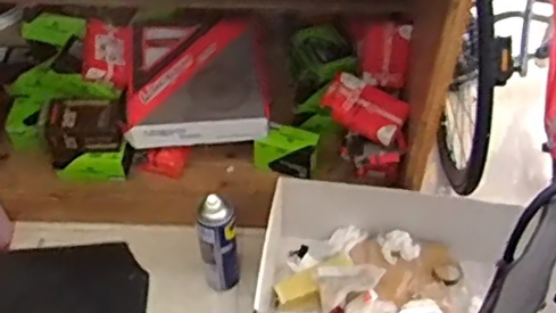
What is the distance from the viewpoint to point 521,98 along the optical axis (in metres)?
1.497

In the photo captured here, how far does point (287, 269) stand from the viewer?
1336 millimetres

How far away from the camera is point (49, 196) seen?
128.5cm

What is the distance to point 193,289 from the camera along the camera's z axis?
1258 millimetres

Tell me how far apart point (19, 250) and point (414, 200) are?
763 millimetres

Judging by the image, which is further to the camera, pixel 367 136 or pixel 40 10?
pixel 40 10

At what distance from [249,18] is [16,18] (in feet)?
1.501

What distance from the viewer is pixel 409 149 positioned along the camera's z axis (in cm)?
118.6

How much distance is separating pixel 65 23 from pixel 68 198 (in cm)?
34.3

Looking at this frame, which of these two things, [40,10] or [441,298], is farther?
[40,10]

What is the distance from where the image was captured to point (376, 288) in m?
1.257

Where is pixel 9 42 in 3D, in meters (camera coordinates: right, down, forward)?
(-0.536, -0.227, 1.377)

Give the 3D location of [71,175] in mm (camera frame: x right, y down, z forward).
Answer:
(-380, 36, 1253)

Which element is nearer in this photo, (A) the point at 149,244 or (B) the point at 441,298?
(B) the point at 441,298

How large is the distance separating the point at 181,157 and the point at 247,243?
211 mm

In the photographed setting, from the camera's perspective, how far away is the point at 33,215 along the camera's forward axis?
131.3 cm

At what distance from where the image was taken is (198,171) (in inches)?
50.82

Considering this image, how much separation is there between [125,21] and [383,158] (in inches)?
22.19

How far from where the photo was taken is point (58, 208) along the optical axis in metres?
1.308

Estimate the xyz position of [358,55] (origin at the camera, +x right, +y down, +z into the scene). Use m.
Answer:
(0.151, -0.189, 1.265)

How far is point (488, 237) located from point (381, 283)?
22.2 centimetres
